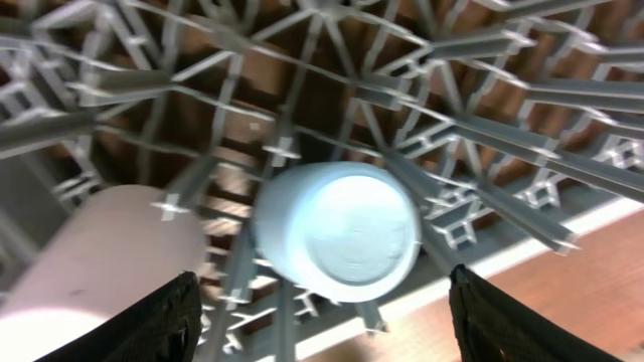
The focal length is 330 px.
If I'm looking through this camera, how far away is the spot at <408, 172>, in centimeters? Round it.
That's 18 cm.

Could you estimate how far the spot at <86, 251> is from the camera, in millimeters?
It's roughly 133 mm from the lens.

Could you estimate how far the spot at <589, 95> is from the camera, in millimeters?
176 mm.

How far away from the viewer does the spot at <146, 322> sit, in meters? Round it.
Approximately 0.07 m.

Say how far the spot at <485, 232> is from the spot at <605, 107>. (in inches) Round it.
5 in or so.

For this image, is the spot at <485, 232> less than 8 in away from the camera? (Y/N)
N

